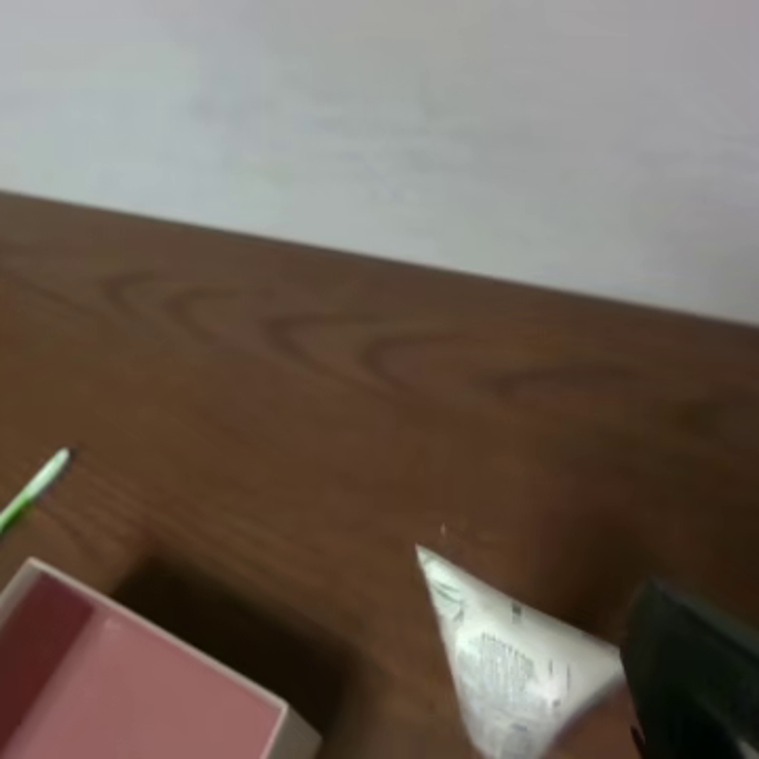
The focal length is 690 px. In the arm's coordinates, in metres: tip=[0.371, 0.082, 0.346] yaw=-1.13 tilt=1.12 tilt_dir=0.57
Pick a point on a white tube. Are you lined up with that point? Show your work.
White tube: pixel (536, 671)
Spot straight below the gripper: below the picture
Gap right in the picture ≈ 0.045 m
Gap up in the picture ≈ 0.040 m
Picture right, in the arm's axes = (cos(yaw), sin(yaw)) = (cos(-1.13), sin(-1.13)) = (0.427, -0.904)
Picture up, in the arm's axes = (-sin(yaw), cos(yaw)) = (0.904, 0.427)
Move = gap right * picture right + gap up * picture up = 0.045 * (0.427, -0.904) + 0.040 * (0.904, 0.427) = (0.055, -0.024) m
New position = tip + move = (0.371, 0.082) + (0.055, -0.024) = (0.426, 0.058) m
Length of the move = sqrt(0.055^2 + (-0.024)^2) = 0.060 m
Lined up (within 0.02 m)? 0.060 >= 0.02, so no
